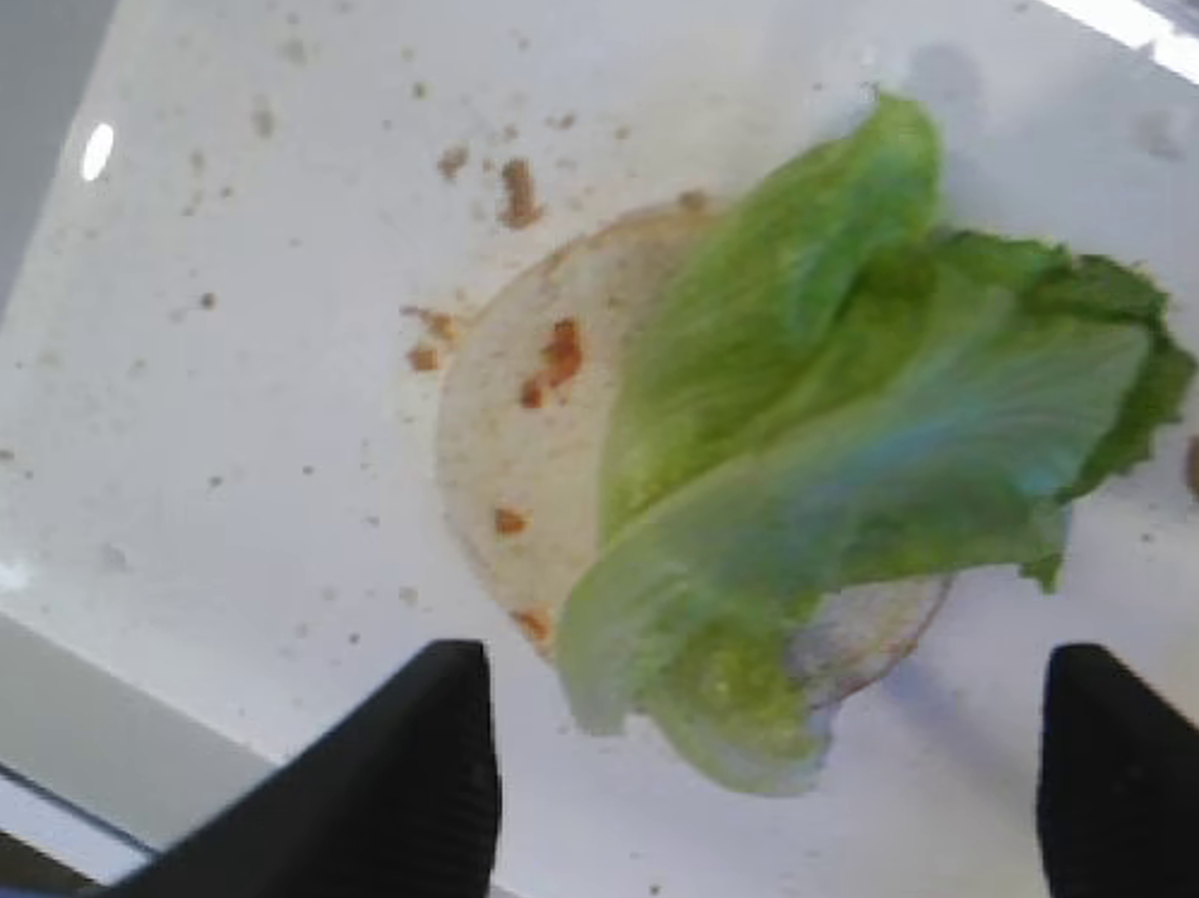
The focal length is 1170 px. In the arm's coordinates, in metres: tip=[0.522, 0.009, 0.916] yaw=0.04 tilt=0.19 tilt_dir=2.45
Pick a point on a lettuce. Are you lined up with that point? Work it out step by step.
Lettuce: pixel (873, 397)
Where the gripper would land: (820, 540)
Offset right in the picture ~ 0.007 m
Offset up in the picture ~ 0.023 m
Picture right, in the arm's axes = (cos(yaw), sin(yaw)) = (cos(0.04), sin(0.04)) = (0.999, 0.040)
Picture up, in the arm's axes = (-sin(yaw), cos(yaw)) = (-0.040, 0.999)
Move = offset right * picture right + offset up * picture up = 0.007 * (0.999, 0.040) + 0.023 * (-0.040, 0.999) = (0.006, 0.023) m
Target = tip + move = (0.522, 0.009) + (0.006, 0.023) = (0.528, 0.032) m
Length of the move = sqrt(0.006**2 + 0.023**2) = 0.024 m
Lined up (within 0.02 m)? 0.024 >= 0.02, so no
